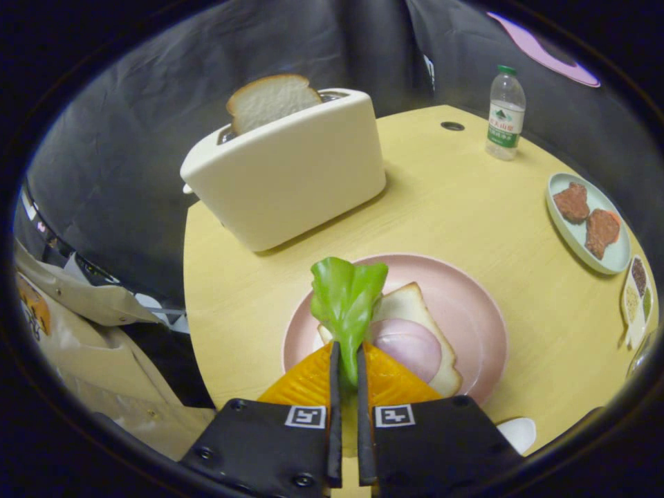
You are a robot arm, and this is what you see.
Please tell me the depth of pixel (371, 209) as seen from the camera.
approximately 29.5 centimetres
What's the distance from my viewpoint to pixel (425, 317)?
approximately 17.1 centimetres
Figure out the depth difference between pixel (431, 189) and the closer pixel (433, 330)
approximately 12.9 centimetres
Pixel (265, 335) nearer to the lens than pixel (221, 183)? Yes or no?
no
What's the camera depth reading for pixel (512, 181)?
approximately 26.0 centimetres
